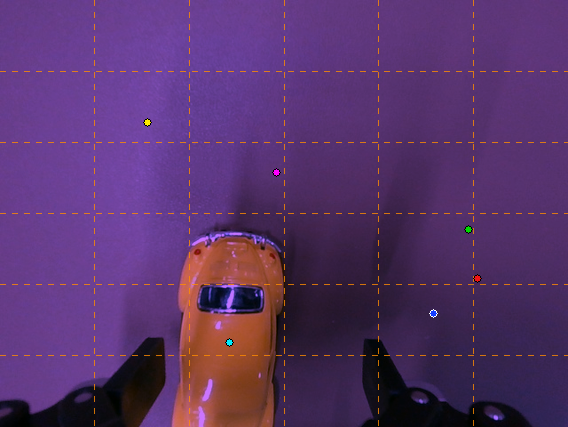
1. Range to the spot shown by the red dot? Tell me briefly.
Looks like 177 mm.
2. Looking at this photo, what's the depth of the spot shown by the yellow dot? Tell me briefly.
Estimated at 149 mm.
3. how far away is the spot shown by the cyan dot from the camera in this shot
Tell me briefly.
About 129 mm.
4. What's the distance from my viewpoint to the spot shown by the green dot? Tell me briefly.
It's 173 mm away.
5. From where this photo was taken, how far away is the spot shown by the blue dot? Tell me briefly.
The spot shown by the blue dot sits about 178 mm away.
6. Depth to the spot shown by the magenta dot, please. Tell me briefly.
The spot shown by the magenta dot sits about 158 mm away.
